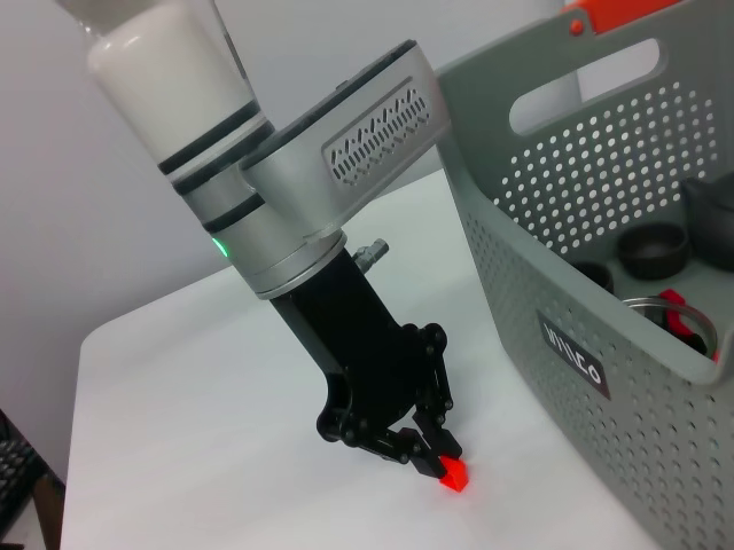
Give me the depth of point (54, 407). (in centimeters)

80.5 centimeters

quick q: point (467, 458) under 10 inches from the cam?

No

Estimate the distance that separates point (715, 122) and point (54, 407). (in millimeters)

728 millimeters

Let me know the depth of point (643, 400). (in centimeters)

26.5 centimeters

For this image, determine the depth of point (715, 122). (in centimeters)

47.9 centimeters

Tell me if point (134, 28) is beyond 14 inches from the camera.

No

